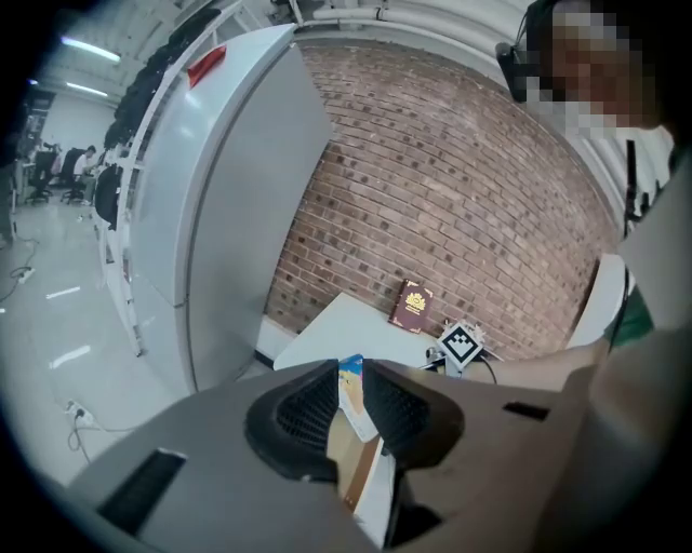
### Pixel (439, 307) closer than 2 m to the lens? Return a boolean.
True

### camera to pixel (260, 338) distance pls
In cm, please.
97.4

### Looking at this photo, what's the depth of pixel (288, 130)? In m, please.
0.424

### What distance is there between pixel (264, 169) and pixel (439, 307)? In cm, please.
98.3

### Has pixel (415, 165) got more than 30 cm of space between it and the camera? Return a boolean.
True

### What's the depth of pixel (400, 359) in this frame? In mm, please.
511

